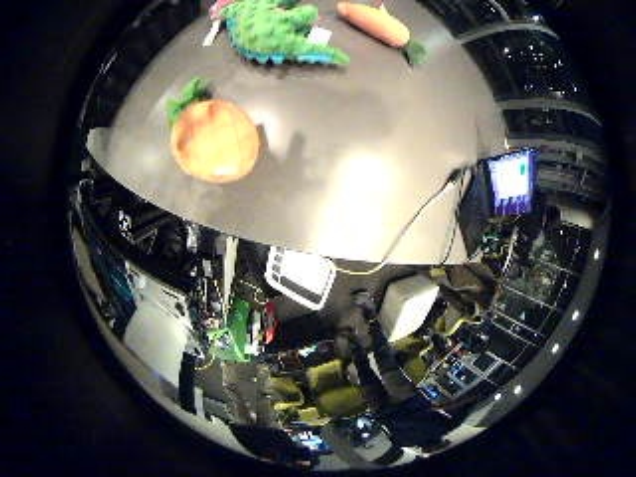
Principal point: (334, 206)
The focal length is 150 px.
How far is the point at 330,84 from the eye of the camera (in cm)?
19.9

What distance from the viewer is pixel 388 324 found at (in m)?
1.045

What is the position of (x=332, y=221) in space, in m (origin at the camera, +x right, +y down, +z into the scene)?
(-0.006, 0.036, 0.234)

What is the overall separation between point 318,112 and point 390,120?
0.443 feet

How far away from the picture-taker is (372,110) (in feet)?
0.756

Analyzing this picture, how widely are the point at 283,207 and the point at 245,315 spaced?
1.066 metres

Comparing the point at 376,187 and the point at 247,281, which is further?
the point at 247,281

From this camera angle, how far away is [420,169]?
290 mm

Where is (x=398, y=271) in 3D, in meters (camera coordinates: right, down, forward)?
(0.581, 0.680, 1.246)

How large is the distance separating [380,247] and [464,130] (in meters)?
0.452

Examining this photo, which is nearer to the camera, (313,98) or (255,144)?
(255,144)

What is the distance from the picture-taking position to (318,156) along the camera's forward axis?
0.693ft

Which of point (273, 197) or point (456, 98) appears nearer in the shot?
point (273, 197)

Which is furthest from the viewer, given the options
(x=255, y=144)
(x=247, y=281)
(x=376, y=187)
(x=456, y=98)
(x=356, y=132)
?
(x=247, y=281)

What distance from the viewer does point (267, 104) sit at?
173 mm

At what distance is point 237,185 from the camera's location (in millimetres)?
177

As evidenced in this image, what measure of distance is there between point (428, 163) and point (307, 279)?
867 mm

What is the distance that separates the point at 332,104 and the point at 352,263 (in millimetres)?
1058

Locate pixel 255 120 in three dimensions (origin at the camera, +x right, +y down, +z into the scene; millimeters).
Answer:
(-111, -107, 172)

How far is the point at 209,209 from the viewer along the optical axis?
0.166 m

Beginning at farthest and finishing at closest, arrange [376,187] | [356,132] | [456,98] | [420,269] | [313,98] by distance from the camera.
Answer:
[420,269], [456,98], [376,187], [356,132], [313,98]

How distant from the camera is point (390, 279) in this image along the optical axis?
1.229m

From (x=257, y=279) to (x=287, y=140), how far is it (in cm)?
89.2
